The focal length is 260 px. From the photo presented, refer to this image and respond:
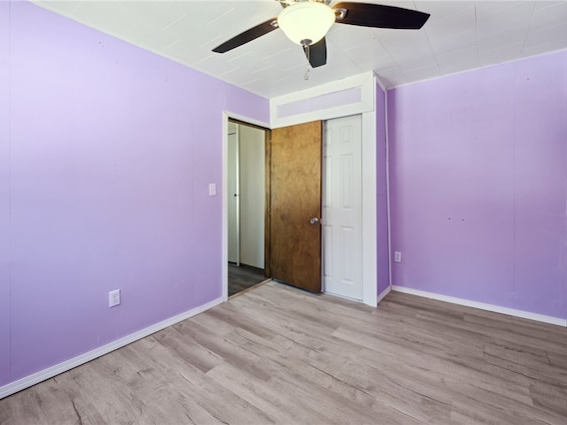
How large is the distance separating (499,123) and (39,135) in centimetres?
378

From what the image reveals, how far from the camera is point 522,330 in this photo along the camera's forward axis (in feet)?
7.51

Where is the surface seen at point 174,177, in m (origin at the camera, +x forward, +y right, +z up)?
(2.43, -1.00, 0.33)

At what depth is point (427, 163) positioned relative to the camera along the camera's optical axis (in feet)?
9.68

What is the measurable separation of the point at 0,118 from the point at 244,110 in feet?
6.74

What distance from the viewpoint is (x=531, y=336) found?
219 cm

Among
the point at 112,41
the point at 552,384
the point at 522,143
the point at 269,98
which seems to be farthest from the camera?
the point at 269,98

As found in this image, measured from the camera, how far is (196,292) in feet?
8.67

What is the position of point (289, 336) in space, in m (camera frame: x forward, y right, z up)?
(2.23, 0.05, -1.05)

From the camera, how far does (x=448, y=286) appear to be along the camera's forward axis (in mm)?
2871

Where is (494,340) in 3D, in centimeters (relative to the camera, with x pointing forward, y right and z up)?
(214, 170, -103)

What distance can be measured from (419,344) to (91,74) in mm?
3218

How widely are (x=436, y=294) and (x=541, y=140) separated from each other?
69.7 inches

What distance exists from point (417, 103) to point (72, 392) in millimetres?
3896

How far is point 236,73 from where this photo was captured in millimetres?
2695

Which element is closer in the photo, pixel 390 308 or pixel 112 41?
pixel 112 41

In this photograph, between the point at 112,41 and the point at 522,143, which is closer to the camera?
the point at 112,41

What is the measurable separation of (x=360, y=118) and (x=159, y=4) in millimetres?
2055

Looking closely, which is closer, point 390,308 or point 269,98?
point 390,308

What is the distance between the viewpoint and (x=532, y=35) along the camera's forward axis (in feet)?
6.84

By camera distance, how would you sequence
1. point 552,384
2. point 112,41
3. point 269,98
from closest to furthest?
point 552,384 < point 112,41 < point 269,98

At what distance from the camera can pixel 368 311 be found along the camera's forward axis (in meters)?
2.68

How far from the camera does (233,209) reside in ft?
14.8
